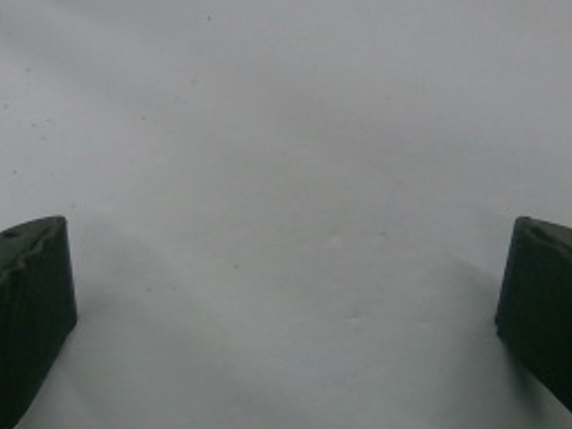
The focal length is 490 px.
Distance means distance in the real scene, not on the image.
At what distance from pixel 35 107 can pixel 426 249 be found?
0.397 ft

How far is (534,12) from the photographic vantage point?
166mm

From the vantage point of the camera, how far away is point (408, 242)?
133mm

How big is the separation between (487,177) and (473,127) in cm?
1.6

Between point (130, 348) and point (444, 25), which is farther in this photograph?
point (444, 25)

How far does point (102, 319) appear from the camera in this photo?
121mm

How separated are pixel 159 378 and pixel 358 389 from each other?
0.155ft

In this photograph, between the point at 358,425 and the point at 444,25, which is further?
the point at 444,25

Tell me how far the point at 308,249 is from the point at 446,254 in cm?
3.6

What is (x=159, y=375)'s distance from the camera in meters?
0.117

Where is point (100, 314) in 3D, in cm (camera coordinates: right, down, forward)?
(-4.7, 2.5, 12.1)

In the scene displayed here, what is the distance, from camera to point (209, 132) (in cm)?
14.2

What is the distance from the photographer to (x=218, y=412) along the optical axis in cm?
11.5

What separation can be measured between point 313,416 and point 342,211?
0.052 m

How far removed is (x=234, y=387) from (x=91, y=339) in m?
0.037

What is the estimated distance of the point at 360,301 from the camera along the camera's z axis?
0.126 meters

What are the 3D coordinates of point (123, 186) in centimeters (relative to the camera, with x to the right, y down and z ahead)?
(-4.6, -0.8, 13.4)

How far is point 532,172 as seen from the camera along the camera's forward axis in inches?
5.60

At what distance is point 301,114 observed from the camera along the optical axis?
14.6 cm

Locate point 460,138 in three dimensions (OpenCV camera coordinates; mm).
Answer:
(49, -22, 146)
